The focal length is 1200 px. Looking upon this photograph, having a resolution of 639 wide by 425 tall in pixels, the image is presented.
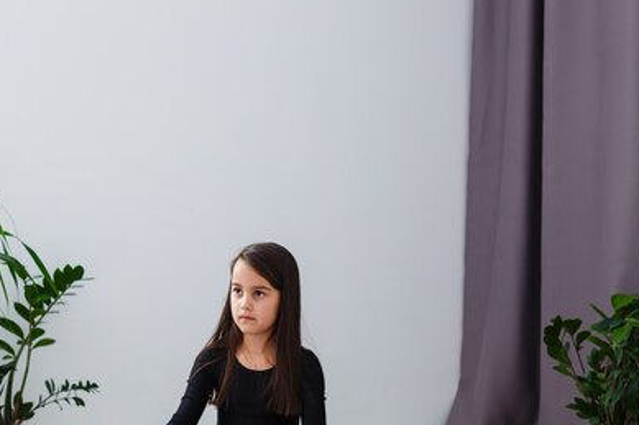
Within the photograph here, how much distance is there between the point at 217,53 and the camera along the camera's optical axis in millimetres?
3507

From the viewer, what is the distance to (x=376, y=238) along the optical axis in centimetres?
372

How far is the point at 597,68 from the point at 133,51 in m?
1.30

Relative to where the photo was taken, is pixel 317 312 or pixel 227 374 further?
pixel 317 312

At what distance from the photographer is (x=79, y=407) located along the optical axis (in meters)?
3.26

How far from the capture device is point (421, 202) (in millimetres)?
3807

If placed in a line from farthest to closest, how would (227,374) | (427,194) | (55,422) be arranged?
(427,194) > (55,422) > (227,374)

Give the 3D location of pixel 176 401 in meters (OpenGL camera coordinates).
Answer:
(-0.41, -0.54, -3.37)

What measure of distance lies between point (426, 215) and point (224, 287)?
2.41ft

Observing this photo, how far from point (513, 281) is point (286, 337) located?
134cm

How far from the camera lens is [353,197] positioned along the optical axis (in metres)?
3.70

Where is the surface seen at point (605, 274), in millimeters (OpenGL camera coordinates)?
(788, -173, -3328)

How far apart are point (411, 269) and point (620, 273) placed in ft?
2.43

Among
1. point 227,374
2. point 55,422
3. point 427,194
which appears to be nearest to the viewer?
point 227,374

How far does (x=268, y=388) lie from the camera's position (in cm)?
245

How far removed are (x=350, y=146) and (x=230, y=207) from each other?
1.47 feet

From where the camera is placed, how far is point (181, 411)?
243 cm

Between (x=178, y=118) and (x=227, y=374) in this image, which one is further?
(x=178, y=118)

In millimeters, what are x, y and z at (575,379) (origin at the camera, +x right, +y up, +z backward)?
(656, -430, -3083)

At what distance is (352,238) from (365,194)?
147mm

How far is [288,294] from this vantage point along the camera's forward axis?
8.17 ft

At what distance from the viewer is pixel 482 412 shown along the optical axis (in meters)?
3.62

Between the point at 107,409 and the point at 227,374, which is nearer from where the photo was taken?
the point at 227,374
